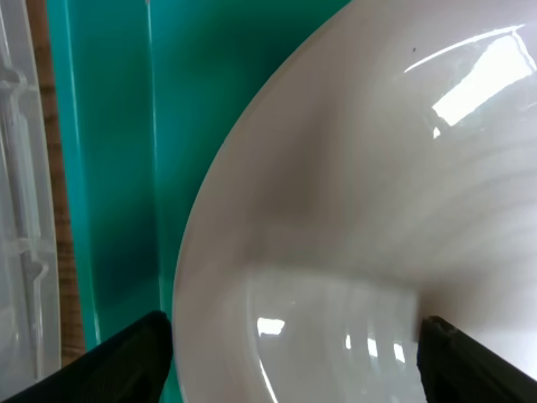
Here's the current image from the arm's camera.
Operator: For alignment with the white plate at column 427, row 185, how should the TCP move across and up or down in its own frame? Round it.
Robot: 3 cm right; 4 cm up
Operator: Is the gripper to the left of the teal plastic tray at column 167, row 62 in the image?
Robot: no
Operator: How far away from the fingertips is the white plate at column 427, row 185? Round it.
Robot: 5 cm
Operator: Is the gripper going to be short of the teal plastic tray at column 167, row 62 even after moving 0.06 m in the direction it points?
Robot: no
